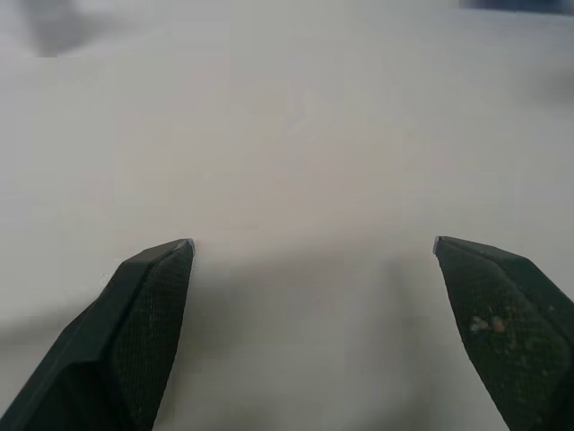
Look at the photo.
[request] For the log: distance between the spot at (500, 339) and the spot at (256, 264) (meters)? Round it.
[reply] ~0.06 meters
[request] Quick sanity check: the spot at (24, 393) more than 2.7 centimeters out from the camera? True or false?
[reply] True.
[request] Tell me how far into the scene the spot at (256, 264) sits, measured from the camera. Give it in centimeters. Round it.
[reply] Maybe 10 centimeters.
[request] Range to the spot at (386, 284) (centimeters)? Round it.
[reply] Close to 11 centimeters.
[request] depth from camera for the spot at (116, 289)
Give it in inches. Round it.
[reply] It's roughly 3 inches from the lens.
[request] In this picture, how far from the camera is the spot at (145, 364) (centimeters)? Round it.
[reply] I'd estimate 7 centimeters.
